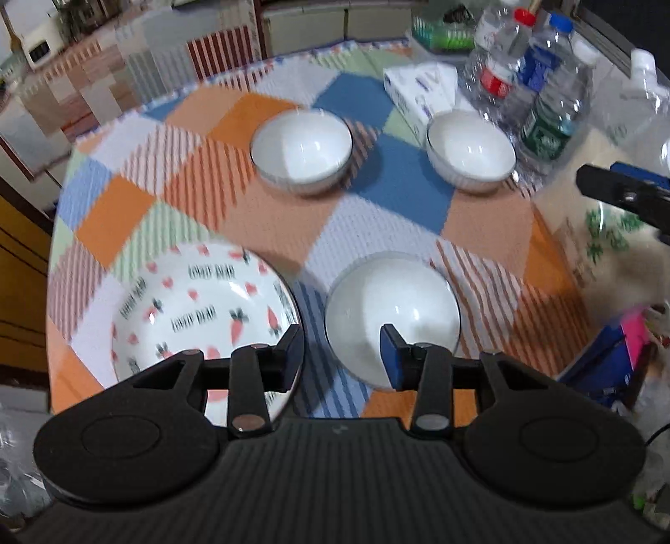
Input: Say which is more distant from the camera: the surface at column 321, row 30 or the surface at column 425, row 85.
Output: the surface at column 321, row 30
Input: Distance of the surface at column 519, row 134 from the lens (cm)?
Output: ~33.7 cm
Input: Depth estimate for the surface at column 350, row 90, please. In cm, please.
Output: ~45.5 cm
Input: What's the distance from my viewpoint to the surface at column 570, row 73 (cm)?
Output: ~21.9 cm
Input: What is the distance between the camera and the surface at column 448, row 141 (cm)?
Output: ~37.1 cm
